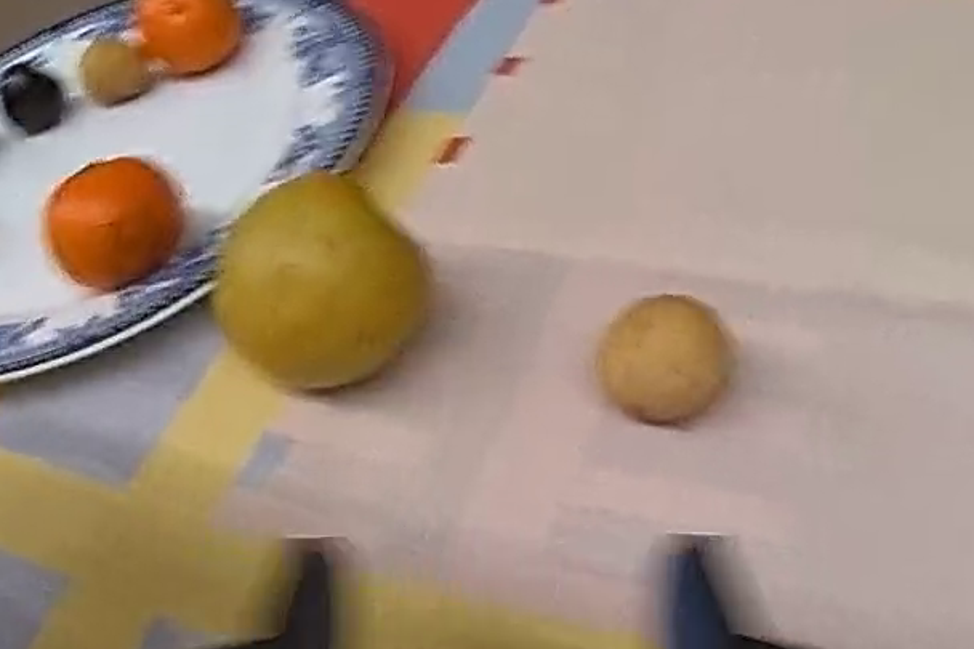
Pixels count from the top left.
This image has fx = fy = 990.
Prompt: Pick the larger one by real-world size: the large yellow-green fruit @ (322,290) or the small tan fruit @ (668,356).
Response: the large yellow-green fruit

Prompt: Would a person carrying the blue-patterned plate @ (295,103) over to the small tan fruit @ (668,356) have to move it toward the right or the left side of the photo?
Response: right

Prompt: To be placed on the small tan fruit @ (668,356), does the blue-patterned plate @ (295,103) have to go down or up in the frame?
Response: down

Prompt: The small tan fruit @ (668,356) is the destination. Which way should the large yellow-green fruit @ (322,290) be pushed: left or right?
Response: right

